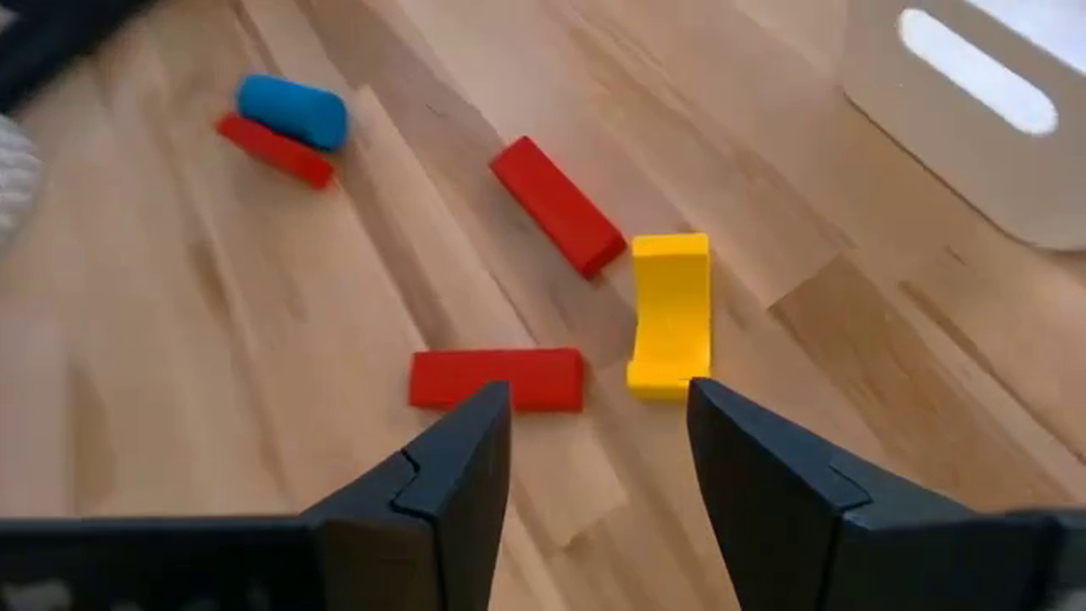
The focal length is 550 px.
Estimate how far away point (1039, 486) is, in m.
0.18
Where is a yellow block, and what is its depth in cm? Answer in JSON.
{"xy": [672, 350], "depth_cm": 21.0}
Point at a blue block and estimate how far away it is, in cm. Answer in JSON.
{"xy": [296, 109], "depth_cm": 30.3}
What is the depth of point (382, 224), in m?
0.29
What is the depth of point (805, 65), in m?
0.26
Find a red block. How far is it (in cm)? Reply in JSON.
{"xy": [579, 228], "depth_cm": 24.5}
